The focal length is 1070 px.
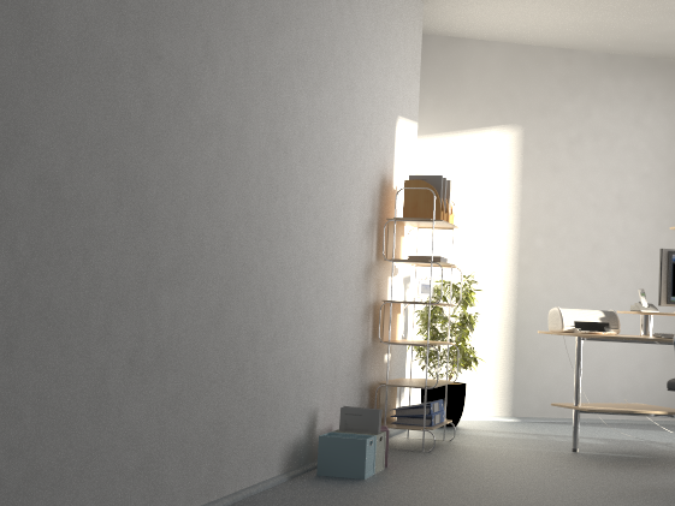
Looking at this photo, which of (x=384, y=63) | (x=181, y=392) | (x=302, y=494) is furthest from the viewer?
(x=384, y=63)

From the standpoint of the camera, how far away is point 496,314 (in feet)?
27.3

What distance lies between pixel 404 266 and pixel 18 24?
14.8ft

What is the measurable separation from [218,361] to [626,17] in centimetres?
457

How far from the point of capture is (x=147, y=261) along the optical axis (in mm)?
3754

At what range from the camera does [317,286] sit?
5496mm

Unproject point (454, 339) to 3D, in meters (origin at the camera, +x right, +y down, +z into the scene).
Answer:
(0.88, 0.65, 7.98)

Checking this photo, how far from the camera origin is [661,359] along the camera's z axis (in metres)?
8.52

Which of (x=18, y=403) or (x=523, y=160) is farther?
(x=523, y=160)

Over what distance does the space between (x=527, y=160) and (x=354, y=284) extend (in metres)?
2.84

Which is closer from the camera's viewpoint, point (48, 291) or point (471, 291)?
point (48, 291)

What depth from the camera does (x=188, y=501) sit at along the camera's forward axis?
163 inches

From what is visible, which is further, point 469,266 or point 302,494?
point 469,266

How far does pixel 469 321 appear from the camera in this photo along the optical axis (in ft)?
25.5

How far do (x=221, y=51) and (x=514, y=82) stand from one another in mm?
4569

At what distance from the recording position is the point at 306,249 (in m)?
5.32

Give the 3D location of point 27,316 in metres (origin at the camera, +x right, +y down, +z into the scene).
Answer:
(-0.88, 0.18, 3.09)

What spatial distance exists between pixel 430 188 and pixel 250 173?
2.18m

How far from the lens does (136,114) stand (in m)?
3.64

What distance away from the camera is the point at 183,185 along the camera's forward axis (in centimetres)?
399

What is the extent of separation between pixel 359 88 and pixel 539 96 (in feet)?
9.22

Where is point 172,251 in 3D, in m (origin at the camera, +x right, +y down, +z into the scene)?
(-0.60, -0.01, 3.93)

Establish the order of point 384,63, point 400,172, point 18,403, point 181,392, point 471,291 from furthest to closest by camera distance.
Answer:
point 471,291 → point 400,172 → point 384,63 → point 181,392 → point 18,403
